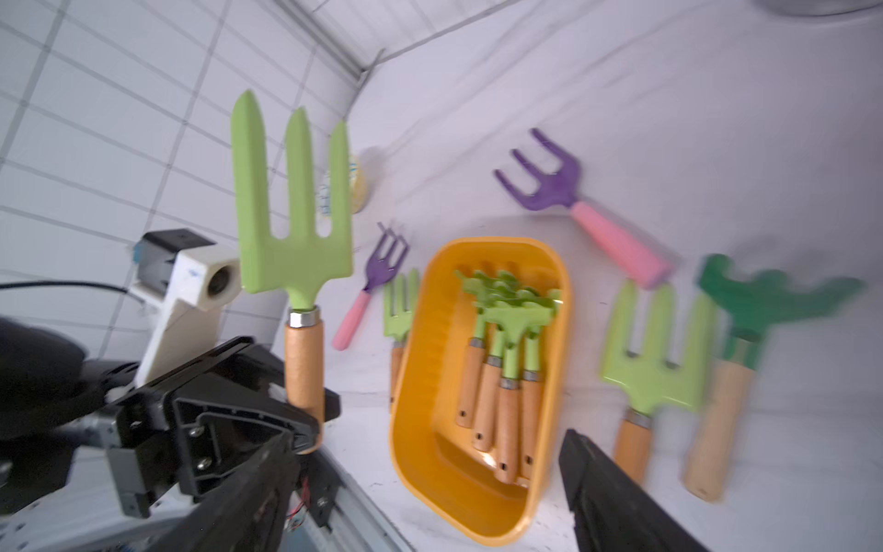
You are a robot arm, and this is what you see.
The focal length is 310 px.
[request] Is more or less of the green fork at (655, 372) found on the photo's left half than on its right half? Format: JSON
[reply] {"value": "less"}
[request] If the green fork at (655, 372) and the small purple fork at (382, 267) were accidentally swapped, on which side of the green fork at (655, 372) would the small purple fork at (382, 267) then be, left or right? Format: JSON
[reply] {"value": "right"}
[request] To separate the small purple fork at (382, 267) from the gripper, is it good advice to move the small purple fork at (382, 267) toward the camera image's right? Format: JSON
[reply] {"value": "no"}
[request] In a 180-degree rotated copy of this photo, is the gripper to the left of the dark green rake at (765, 306)? Format: JSON
[reply] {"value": "no"}
[request] To slide the dark green rake at (765, 306) to the horizontal centre of the photo, which way should it move, right or left? Format: JSON
[reply] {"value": "left"}
[request] Which half of the photo would a careless crop have to discard to lose the purple rake at (578, 209), right or left? Format: JSON
[reply] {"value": "right"}
